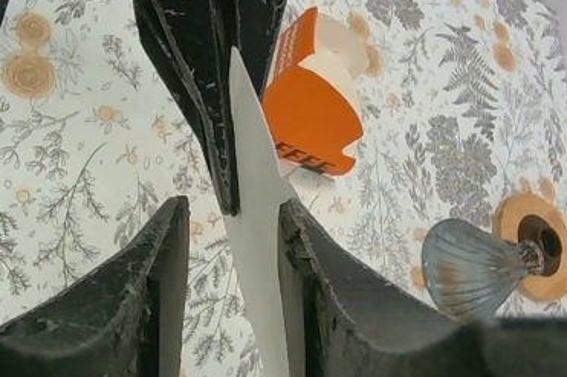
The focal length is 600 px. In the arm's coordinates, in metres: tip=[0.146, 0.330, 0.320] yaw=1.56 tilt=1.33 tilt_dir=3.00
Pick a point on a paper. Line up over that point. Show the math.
Paper: at (251, 231)
Going straight down, the gripper lands at: (12, 333)
Offset right in the picture ≈ 0.033 m
Offset up in the picture ≈ 0.010 m
Picture right, in the arm's axes = (cos(yaw), sin(yaw)) = (cos(1.56), sin(1.56)) = (0.011, 1.000)
Picture up, in the arm's axes = (-sin(yaw), cos(yaw)) = (-1.000, 0.011)
Move = offset right * picture right + offset up * picture up = 0.033 * (0.011, 1.000) + 0.010 * (-1.000, 0.011) = (-0.010, 0.033) m
New position = tip + move = (0.146, 0.330) + (-0.010, 0.033) = (0.136, 0.363) m
Length of the move = sqrt((-0.010)^2 + 0.033^2) = 0.034 m
Lined up before moving (within 0.02 m)? 0.034 >= 0.02, so no
